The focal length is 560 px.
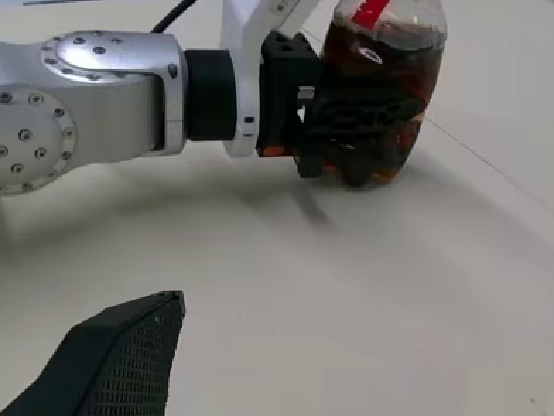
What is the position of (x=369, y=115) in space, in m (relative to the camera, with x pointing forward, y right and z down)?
(0.324, 0.053, -0.053)

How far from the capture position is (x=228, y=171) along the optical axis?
0.371 meters

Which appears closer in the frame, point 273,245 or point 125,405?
point 125,405

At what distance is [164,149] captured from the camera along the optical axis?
1.002 ft

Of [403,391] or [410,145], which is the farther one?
[410,145]

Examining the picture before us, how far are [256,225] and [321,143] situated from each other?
61 mm

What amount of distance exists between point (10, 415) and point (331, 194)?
1.009ft

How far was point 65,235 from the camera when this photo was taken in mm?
314

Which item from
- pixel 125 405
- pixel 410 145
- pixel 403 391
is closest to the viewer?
pixel 125 405

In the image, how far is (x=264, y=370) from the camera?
24.8 centimetres

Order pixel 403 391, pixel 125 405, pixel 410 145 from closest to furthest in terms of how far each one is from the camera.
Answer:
pixel 125 405 < pixel 403 391 < pixel 410 145

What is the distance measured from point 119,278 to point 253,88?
12.0cm

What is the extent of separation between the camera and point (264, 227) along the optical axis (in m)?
0.331

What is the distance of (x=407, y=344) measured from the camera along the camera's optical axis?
0.867 ft

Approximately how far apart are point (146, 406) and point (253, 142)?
0.241 meters

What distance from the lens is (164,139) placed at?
0.987 ft

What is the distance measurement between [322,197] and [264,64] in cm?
9.6

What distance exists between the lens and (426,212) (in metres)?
0.352

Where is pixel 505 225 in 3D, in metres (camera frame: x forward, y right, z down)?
(0.348, 0.145, 0.011)

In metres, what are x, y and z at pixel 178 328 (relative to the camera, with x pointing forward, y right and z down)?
(0.103, -0.018, 0.022)

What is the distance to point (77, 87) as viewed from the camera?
0.866ft

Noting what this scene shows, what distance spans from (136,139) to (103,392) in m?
0.239
